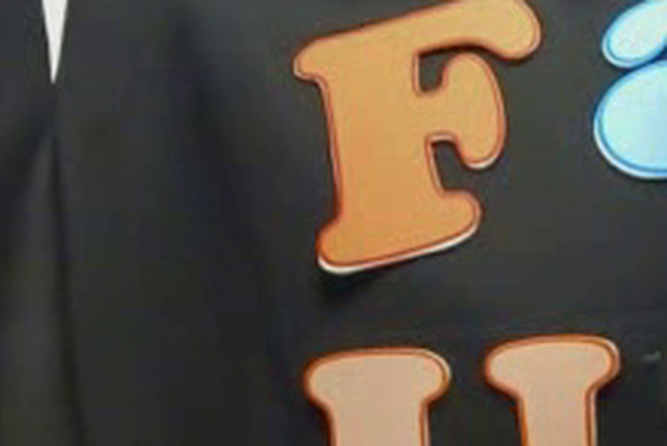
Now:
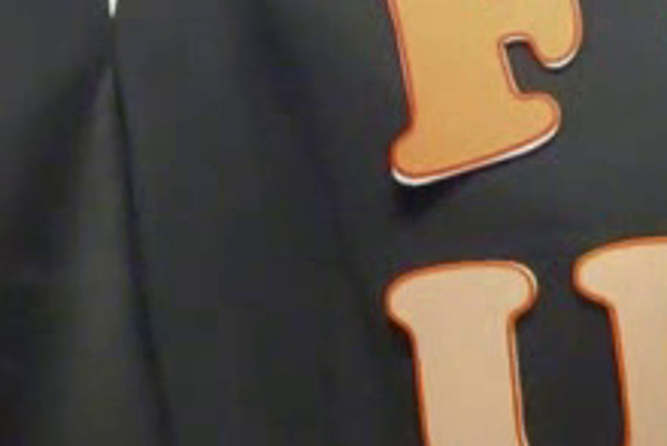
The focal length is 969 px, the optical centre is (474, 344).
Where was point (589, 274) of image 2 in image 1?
[499, 366]
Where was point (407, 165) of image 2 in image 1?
[333, 253]
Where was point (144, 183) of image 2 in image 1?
[77, 251]
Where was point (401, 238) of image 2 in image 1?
[323, 322]
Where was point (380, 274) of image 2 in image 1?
[301, 355]
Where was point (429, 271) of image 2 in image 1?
[347, 355]
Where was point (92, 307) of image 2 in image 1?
[24, 370]
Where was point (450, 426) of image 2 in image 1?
out of view
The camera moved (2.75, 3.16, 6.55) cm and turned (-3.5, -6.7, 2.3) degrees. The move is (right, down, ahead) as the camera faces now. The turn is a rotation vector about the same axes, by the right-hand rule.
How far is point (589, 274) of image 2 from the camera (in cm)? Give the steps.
Same point in image 1: (499, 366)
Lens distortion: too large to triangulate
Estimated depth ≈ 87.5 cm
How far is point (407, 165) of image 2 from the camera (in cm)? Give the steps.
Same point in image 1: (333, 253)
Lens distortion: too large to triangulate
Estimated depth ≈ 94.1 cm
